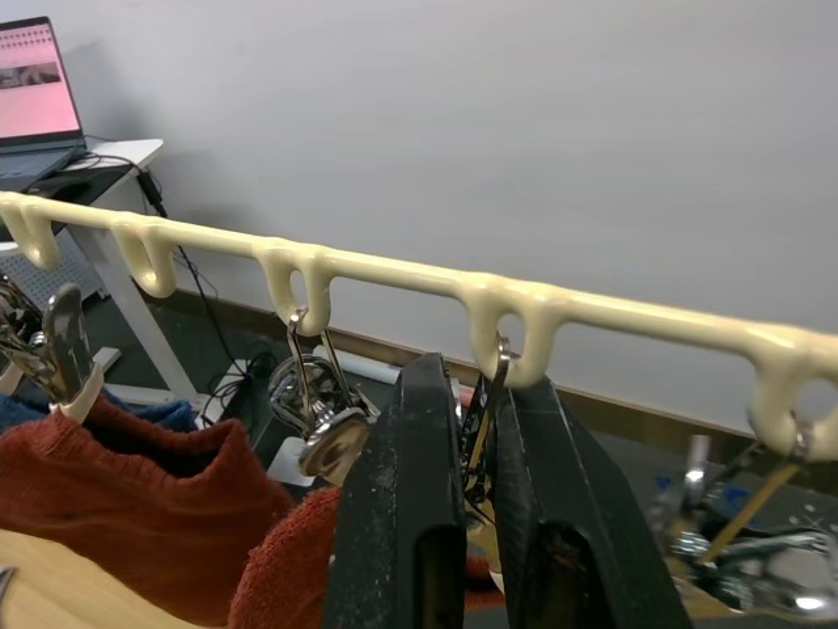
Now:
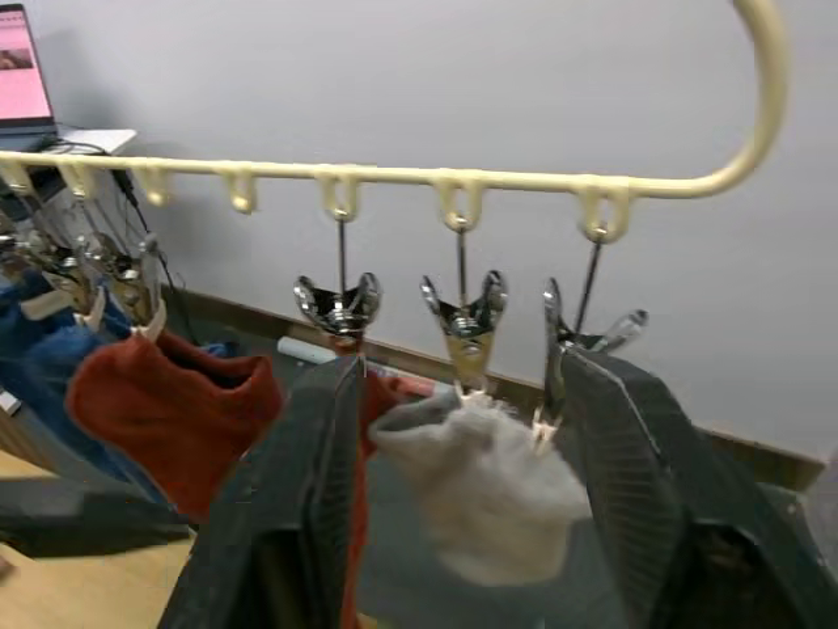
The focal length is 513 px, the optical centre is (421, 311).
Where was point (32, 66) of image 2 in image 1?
[59, 79]
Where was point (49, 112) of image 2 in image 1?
[77, 125]
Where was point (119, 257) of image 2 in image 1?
moved
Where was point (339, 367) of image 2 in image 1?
on the gripper
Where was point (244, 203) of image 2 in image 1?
moved
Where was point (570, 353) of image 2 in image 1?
on the gripper
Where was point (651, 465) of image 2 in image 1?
on the gripper
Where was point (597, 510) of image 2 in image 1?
on the gripper
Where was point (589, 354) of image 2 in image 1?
on the gripper
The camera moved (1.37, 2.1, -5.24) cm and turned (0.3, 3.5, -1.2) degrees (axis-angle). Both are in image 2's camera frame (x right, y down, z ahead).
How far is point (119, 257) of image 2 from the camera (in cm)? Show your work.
In image 1: it moved, so can't triangulate
Depth by eye ≈ 23.6 cm
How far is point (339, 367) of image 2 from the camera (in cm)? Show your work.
In image 1: it moves with the camera, so can't triangulate
Depth by eye ≈ 9.2 cm
